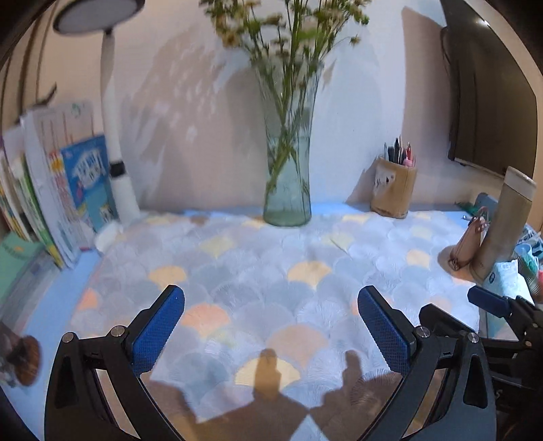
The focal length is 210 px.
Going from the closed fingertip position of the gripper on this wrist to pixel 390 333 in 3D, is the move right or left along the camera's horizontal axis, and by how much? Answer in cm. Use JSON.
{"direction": "right", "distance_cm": 5.1}

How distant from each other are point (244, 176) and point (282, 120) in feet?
0.503

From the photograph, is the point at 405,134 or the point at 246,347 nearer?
the point at 246,347

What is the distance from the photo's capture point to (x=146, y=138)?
0.351 m

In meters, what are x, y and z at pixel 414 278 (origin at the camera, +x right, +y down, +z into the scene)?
(0.211, 0.075, 0.243)

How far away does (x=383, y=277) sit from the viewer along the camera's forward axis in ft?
0.824

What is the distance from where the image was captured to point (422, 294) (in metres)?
0.217

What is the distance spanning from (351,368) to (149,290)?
0.830 feet

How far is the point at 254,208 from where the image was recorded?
44.2 cm

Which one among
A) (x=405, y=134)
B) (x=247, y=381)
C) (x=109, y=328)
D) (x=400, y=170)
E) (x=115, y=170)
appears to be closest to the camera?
(x=247, y=381)

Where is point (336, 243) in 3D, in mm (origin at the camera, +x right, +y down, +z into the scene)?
(107, 26, 320)

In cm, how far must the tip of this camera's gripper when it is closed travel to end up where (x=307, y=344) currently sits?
10.3

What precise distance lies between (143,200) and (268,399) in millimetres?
460

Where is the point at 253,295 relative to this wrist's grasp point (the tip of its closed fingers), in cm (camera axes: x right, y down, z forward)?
(-1.8, 4.7, 10.6)

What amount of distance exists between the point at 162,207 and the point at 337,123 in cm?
42.6

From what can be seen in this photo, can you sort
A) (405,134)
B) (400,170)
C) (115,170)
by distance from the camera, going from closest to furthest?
(115,170) → (400,170) → (405,134)

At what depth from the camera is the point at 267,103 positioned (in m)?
0.288

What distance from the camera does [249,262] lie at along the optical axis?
288 mm

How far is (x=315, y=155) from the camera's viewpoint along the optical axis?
0.407 m

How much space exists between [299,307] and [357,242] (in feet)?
0.535

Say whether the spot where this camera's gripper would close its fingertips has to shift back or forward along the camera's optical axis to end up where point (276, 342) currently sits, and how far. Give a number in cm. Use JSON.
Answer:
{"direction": "forward", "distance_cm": 5.3}

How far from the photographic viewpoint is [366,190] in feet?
1.499

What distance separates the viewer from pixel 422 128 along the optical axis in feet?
1.223

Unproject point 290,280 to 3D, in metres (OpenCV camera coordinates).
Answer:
(0.027, 0.068, 0.257)

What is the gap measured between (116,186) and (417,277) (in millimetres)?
543

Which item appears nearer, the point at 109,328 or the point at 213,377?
the point at 213,377

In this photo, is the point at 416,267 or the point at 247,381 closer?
the point at 247,381
